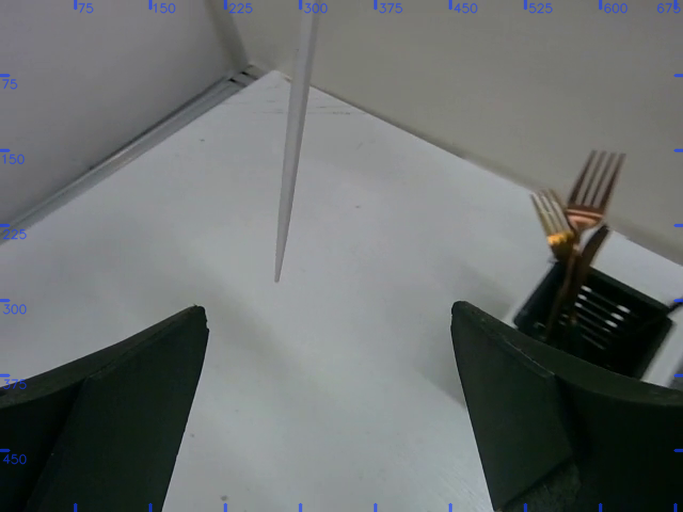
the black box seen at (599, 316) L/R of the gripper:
right
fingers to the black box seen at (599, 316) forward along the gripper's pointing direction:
9.7 centimetres
